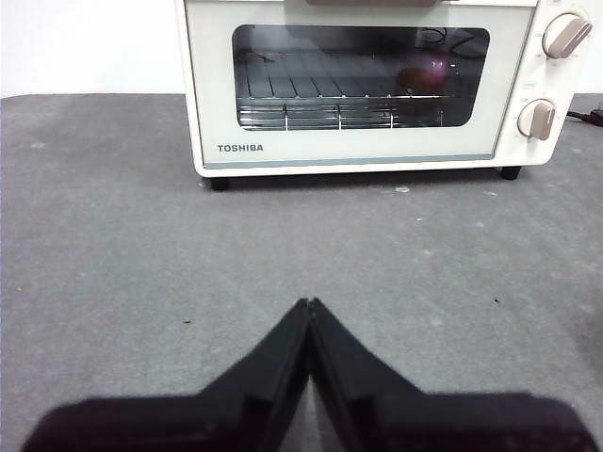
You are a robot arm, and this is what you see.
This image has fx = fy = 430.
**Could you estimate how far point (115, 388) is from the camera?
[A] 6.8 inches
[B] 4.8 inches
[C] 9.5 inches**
C

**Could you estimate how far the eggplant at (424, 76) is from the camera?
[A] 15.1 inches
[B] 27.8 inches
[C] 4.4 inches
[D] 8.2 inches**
A

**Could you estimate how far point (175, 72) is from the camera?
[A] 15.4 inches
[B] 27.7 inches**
B

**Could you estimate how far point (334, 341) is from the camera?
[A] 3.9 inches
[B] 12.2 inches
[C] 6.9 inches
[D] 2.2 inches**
A

